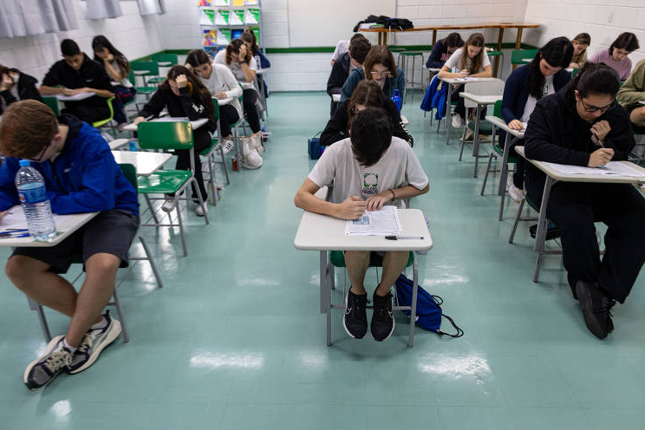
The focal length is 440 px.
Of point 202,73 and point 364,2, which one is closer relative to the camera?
point 202,73

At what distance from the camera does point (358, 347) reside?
214cm

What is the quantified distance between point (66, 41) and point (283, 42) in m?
4.14

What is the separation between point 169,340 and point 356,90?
1734 millimetres

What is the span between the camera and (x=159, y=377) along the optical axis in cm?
198

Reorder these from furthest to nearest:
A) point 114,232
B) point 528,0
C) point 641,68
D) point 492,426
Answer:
1. point 528,0
2. point 641,68
3. point 114,232
4. point 492,426

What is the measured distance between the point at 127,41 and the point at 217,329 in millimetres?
6047

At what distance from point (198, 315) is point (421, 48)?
7.13 metres

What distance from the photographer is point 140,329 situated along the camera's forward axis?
2.29 m

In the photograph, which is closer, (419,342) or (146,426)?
(146,426)

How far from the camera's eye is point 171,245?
10.3ft

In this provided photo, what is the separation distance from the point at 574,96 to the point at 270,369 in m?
2.08

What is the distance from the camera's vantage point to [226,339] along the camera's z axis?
2.21 meters

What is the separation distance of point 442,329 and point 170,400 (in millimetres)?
1320

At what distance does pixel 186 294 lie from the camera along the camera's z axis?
2586 mm

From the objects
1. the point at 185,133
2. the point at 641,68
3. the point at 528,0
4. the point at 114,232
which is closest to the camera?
the point at 114,232

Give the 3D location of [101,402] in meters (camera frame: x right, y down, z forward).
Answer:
(-0.93, 0.79, 1.86)

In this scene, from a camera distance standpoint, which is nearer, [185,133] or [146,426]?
[146,426]

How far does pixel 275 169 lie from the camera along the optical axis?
460 centimetres

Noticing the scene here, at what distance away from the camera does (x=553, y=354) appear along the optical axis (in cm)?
207

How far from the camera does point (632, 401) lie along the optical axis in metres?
1.81

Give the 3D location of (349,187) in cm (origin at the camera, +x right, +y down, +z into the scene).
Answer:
(13, -13, 206)

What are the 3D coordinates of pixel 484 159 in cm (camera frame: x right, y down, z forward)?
(173, -60, 473)
